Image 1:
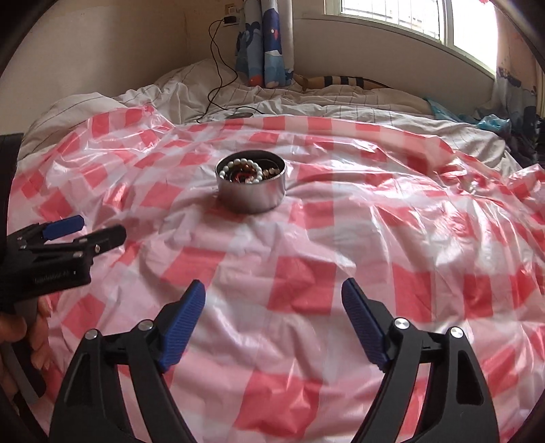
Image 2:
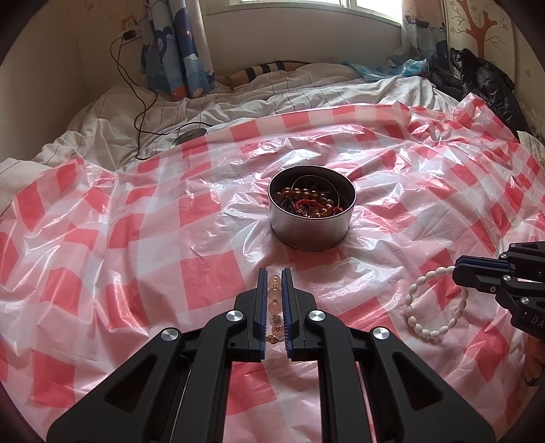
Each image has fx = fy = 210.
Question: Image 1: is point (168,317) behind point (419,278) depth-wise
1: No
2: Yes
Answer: 1: No

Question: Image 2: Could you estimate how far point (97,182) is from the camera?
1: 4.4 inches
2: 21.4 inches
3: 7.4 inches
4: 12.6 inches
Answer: 4: 12.6 inches

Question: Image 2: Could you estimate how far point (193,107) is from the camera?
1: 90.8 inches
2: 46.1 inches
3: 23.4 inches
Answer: 3: 23.4 inches

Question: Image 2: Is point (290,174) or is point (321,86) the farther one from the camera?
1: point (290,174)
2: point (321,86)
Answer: 2: point (321,86)

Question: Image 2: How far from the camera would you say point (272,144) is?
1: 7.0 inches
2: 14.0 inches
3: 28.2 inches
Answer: 2: 14.0 inches

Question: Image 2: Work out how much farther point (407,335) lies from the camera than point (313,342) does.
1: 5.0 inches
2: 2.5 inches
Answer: 2: 2.5 inches

